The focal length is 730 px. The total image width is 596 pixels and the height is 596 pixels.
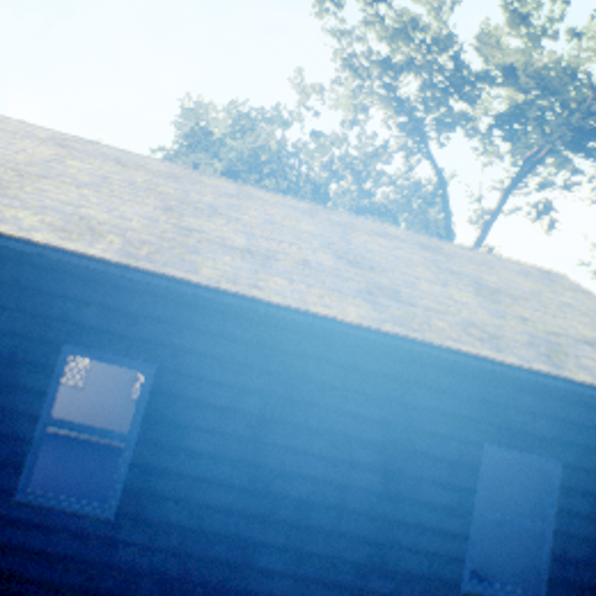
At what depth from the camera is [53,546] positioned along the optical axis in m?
8.30

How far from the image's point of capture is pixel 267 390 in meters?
8.75

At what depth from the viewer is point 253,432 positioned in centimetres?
872

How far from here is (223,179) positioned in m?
13.6

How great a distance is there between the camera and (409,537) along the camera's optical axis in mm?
9084

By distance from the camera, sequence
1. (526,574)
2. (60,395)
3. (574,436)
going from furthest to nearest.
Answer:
(60,395) > (526,574) > (574,436)

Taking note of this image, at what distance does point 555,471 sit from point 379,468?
2226 mm

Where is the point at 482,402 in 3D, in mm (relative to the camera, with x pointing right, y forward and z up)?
(2228, 9291, -1173)

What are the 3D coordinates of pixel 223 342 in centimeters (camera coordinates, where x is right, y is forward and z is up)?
(-84, 865, -44)

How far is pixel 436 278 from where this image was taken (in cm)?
1087

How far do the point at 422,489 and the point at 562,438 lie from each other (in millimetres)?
1889

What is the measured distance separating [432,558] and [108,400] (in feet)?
35.3

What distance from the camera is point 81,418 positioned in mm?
17997

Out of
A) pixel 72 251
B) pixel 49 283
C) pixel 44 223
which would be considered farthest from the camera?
pixel 49 283

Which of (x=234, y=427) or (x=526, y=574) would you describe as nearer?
(x=234, y=427)

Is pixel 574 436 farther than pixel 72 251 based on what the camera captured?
Yes

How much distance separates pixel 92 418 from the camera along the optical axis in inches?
710

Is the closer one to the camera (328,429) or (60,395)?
(328,429)

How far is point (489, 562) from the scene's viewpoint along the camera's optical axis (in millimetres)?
14511

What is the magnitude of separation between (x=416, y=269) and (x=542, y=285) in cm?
323

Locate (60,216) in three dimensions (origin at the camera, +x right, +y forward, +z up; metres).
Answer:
(-2.56, 7.95, 0.91)

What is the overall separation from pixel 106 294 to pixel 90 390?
1023 centimetres

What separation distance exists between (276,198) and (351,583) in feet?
21.9
